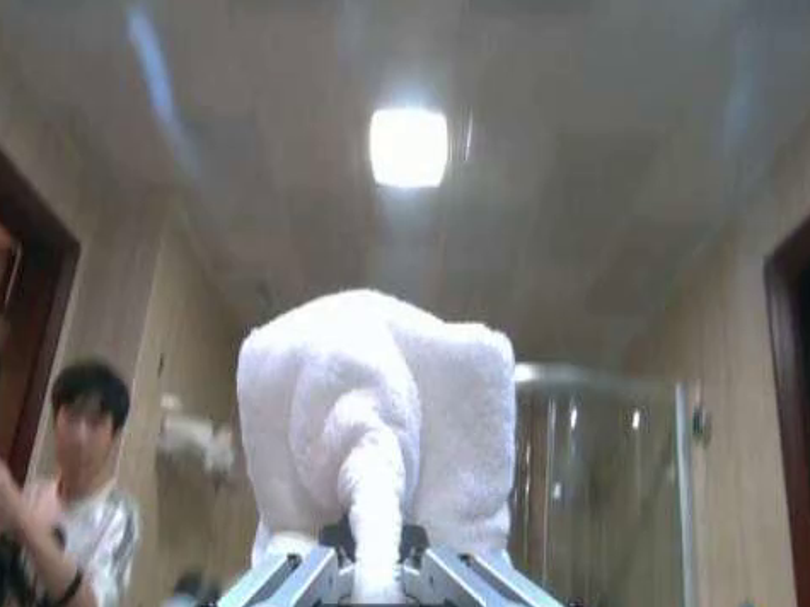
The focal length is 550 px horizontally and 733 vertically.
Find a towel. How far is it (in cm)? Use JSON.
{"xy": [377, 428], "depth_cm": 18.7}
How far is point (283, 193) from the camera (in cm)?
194.1
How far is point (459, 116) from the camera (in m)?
1.587
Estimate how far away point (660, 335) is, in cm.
211.9
